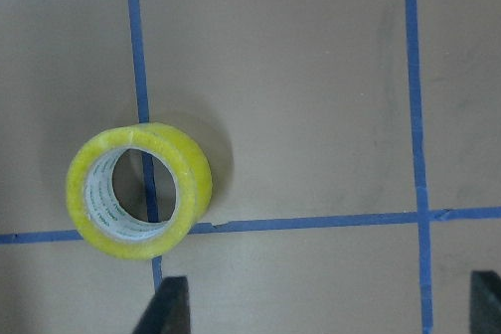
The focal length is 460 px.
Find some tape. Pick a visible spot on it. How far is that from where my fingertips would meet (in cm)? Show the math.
Where the fingertips would meet: pixel (326, 284), depth ≈ 16.0 cm
Tape: pixel (125, 237), depth ≈ 38.5 cm
Ahead = object depth - fingertip depth = 38.5 - 16.0 = 22.5 cm
Right of the fingertips ≈ -15.0 cm
Down from the fingertips ≈ 4.1 cm
Distance = √(ahead² + right² + down²) = √(22.5² + (-15.0)² + 4.1²) = 27.4 cm
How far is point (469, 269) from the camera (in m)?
0.404
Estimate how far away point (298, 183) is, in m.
0.411
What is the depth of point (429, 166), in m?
0.399
